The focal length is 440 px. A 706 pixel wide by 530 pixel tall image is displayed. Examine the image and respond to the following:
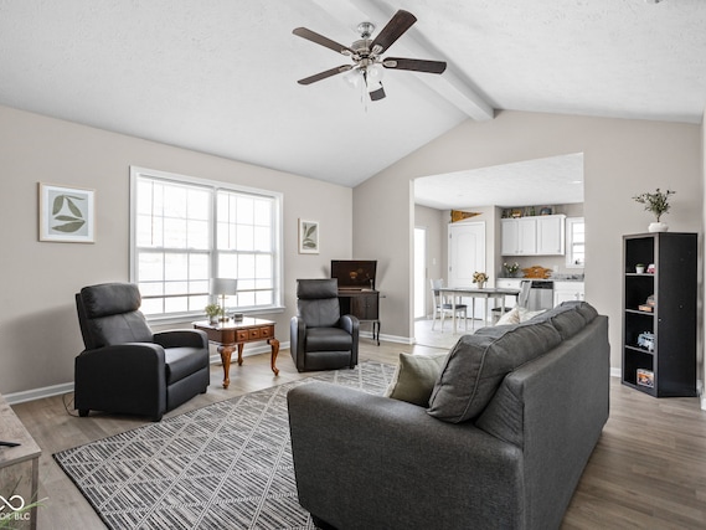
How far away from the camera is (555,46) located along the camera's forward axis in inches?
125

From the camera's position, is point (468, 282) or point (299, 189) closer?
point (299, 189)

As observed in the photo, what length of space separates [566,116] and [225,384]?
181 inches

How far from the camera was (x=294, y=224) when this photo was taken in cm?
617

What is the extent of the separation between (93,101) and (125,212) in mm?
1076

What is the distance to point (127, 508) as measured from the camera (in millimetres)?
2237

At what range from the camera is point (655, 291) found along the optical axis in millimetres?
3834

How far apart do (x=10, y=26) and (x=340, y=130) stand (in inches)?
123

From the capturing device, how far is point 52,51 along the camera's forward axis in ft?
10.7

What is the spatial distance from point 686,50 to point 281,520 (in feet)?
12.3

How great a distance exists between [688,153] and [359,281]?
4148 millimetres

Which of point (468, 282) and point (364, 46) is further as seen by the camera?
point (468, 282)

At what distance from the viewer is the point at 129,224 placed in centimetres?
449

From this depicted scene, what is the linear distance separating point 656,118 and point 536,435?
402cm

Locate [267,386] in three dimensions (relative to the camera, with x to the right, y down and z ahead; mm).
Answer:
(-818, 1166, 4223)

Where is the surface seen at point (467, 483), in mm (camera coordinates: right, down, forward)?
(404, 771, 1527)

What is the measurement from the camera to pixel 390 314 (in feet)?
21.6

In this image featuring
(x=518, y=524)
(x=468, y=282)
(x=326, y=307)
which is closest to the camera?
(x=518, y=524)

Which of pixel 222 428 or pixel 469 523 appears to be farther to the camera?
pixel 222 428

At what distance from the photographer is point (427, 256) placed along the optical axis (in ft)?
30.4

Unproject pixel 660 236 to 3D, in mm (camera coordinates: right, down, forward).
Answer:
(2749, -255, 3796)

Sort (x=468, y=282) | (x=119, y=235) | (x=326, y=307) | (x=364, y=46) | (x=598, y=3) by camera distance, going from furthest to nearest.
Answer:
(x=468, y=282) → (x=326, y=307) → (x=119, y=235) → (x=364, y=46) → (x=598, y=3)

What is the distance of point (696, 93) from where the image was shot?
11.3 feet
